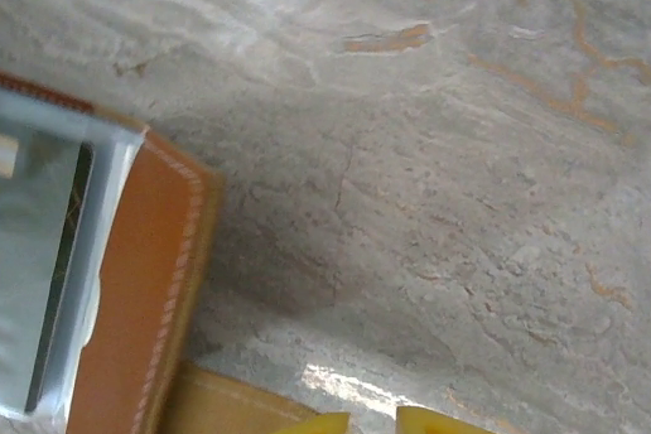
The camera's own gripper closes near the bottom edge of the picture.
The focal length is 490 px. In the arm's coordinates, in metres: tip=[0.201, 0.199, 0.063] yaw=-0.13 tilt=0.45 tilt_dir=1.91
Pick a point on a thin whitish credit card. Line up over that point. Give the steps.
Thin whitish credit card: at (4, 150)
Spot straight below the gripper: (410, 360)
Gap right in the image: about -0.111 m
Gap up in the image: about 0.062 m
Image right, in the arm's axes = (cos(yaw), sin(yaw)) = (cos(-0.13), sin(-0.13)) = (0.992, -0.130)
Image up, in the arm's axes = (-sin(yaw), cos(yaw)) = (0.130, 0.992)
Move = gap right * image right + gap up * image up = -0.111 * (0.992, -0.130) + 0.062 * (0.130, 0.992) = (-0.102, 0.076) m
New position = tip + move = (0.201, 0.199) + (-0.102, 0.076) = (0.099, 0.275) m
Length of the move = sqrt((-0.102)^2 + 0.076^2) = 0.127 m
Already lined up (within 0.02 m)? 0.127 >= 0.02, so no
